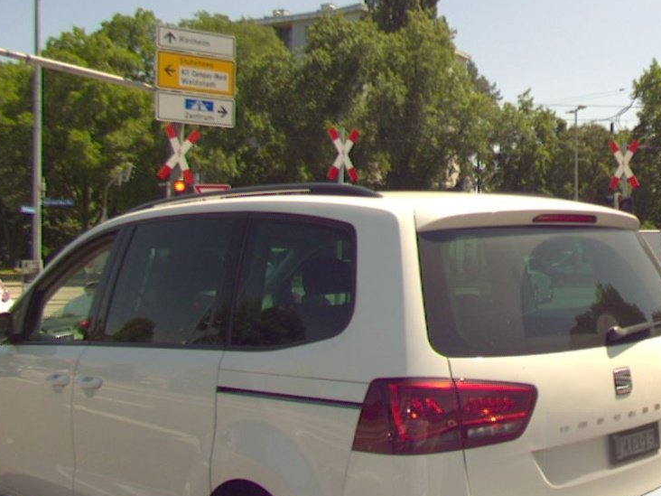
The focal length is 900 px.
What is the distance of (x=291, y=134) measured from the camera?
5480 cm

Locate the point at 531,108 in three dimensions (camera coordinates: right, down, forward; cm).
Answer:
(1372, -931, 6045)

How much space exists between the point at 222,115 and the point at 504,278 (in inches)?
785

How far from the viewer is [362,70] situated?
175 feet

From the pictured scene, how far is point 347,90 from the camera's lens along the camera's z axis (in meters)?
54.6

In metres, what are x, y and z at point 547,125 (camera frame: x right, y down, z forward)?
(14.22, -7.86, 57.77)

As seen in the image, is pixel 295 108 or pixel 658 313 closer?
pixel 658 313

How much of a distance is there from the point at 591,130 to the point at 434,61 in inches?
475

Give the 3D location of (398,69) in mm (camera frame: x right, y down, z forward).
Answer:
(4462, -11136, 58114)

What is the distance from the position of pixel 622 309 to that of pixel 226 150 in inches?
2133

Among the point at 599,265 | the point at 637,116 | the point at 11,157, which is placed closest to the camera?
the point at 599,265

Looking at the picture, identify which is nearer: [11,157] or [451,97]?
[451,97]

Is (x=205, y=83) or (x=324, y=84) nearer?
(x=205, y=83)

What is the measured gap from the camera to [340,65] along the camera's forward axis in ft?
176

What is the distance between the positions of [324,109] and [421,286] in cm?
5236

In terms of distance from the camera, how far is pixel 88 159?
58805 mm

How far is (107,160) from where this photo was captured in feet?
195

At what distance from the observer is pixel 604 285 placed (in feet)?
9.77

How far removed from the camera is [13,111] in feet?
203

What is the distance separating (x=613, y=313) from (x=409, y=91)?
5452 centimetres

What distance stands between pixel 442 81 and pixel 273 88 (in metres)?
11.2

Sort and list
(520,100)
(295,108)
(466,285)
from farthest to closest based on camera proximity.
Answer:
1. (520,100)
2. (295,108)
3. (466,285)

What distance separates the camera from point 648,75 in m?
63.3
